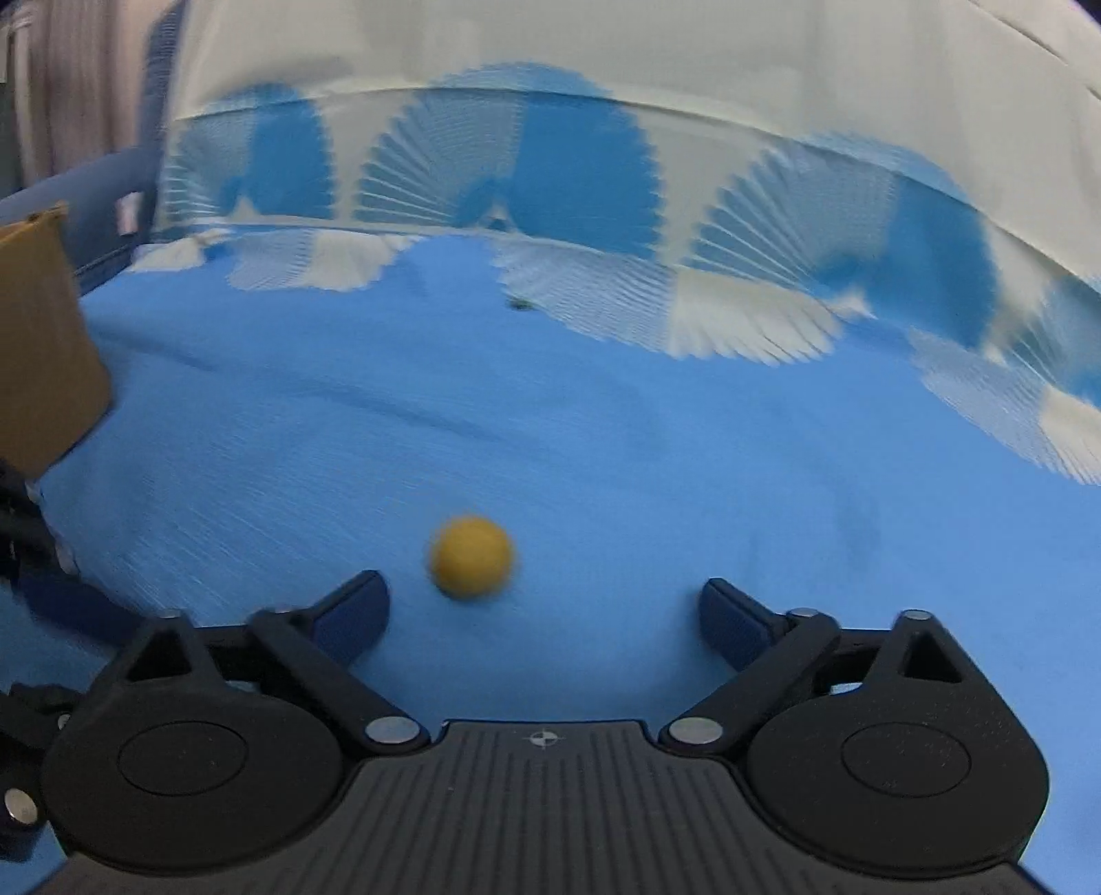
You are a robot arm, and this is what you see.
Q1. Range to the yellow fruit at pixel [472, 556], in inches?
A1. I'd say 6 inches.

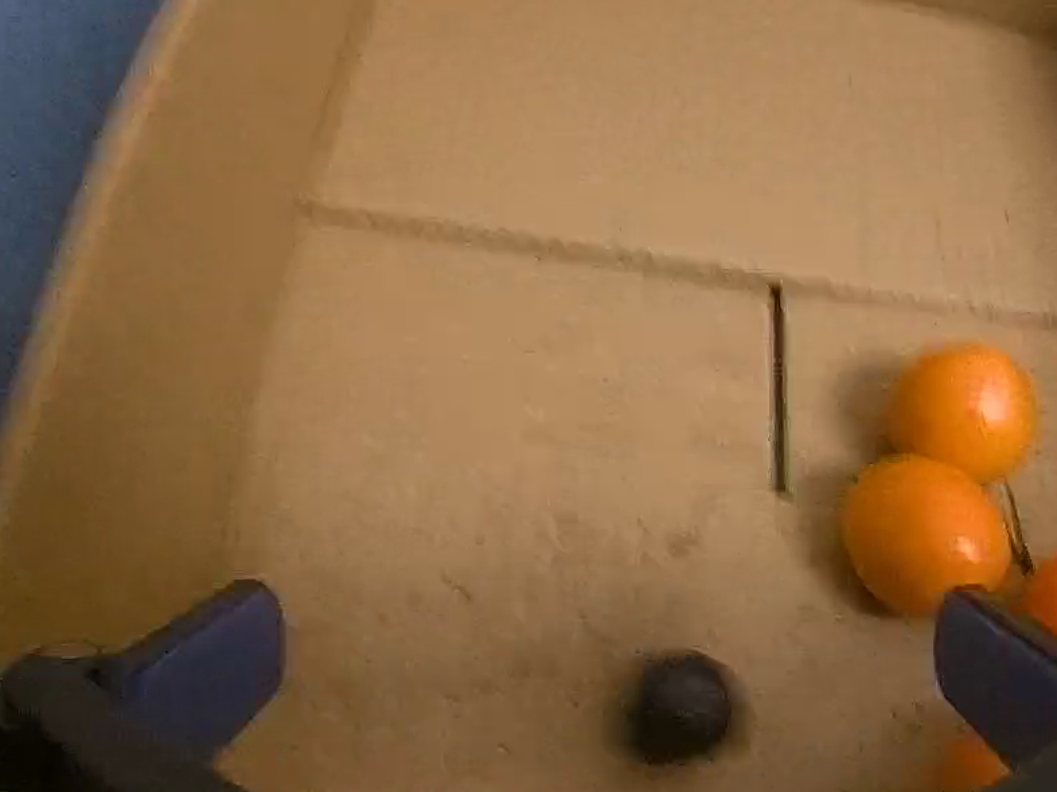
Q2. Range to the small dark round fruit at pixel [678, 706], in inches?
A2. I'd say 8 inches.

